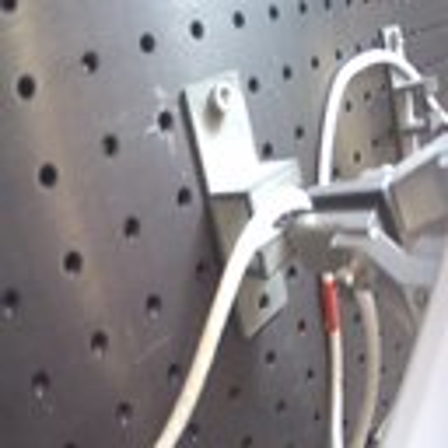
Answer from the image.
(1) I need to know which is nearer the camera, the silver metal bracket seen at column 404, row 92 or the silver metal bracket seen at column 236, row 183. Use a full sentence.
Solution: Of the silver metal bracket seen at column 236, row 183 and the silver metal bracket seen at column 404, row 92, the one nearer the lens is the silver metal bracket seen at column 236, row 183.
